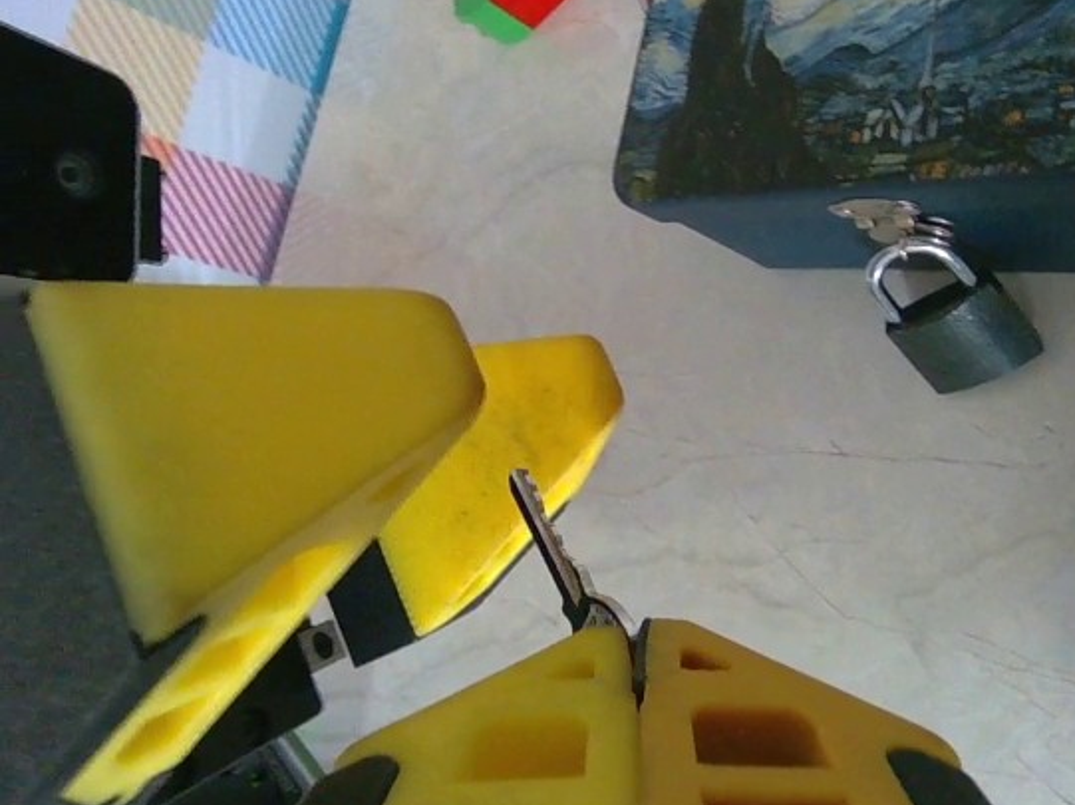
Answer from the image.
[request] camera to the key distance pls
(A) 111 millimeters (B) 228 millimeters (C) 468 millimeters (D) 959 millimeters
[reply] A
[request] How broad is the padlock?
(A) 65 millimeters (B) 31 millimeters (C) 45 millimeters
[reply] B
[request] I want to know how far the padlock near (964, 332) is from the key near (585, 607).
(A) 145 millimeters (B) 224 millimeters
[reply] A
